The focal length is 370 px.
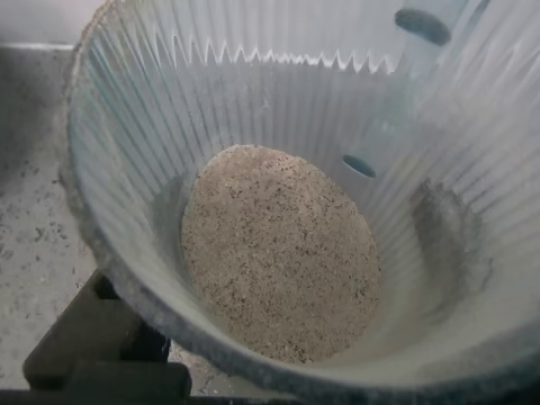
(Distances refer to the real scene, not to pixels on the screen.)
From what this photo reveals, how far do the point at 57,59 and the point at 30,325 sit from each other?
17.6 centimetres

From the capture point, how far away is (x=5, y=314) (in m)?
0.161

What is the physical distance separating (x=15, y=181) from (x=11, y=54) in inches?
4.21

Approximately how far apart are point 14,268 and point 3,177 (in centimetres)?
5.6

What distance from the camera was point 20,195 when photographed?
192mm

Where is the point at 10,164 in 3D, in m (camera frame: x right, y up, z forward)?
(-0.143, 0.021, 0.202)

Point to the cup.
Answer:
(502, 169)

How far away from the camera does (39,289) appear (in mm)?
167

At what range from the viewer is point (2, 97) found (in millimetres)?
226

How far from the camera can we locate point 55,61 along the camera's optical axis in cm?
24.3

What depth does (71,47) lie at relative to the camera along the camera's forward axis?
0.248 meters

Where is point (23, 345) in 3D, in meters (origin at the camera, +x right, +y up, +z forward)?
(-0.105, -0.061, 0.155)

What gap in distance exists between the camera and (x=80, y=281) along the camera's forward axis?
0.170m

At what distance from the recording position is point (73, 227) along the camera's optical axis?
0.183m
